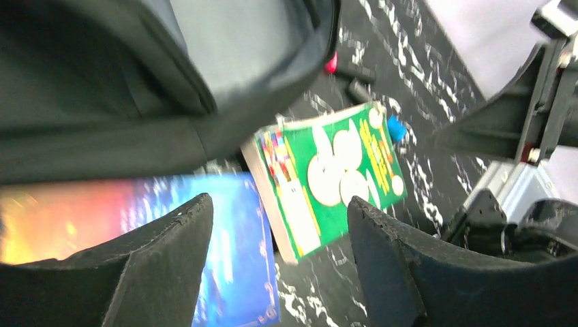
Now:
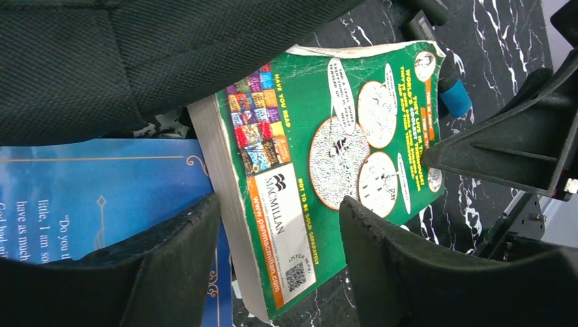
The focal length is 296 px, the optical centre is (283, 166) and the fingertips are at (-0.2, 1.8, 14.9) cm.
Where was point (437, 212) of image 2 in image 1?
[398, 208]
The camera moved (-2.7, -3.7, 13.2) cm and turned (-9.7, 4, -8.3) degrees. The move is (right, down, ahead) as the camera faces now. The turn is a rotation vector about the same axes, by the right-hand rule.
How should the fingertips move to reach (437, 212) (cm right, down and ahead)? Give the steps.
Match in image 1: (398, 208)
Lens distortion: small
Corrected for the turn = (398, 208) rotated by (9.7, -4, 8.3) degrees = (370, 171)
Shift in x = 370 - 437 = -67 px
Pixels from centre = 370 - 283 = 87 px
Depth = (focal length · move right - pixels from centre · move ahead) / shift = (296 · (-2.7) - 87 · 13.2) / (-67) = (-799.2 - 1148.4) / (-67) = -1947.6 / (-67) = 29.1 cm
Right of the camera ≈ 15.3 cm
Down from the camera ≈ 4.6 cm
From the fingertips = (right, down, depth) - fingertips = (15.3, 4.6, 29.1) - (-0.2, 1.8, 14.9) = (15.5, 2.8, 14.2) cm
Would the fingertips close on that exact spot? no
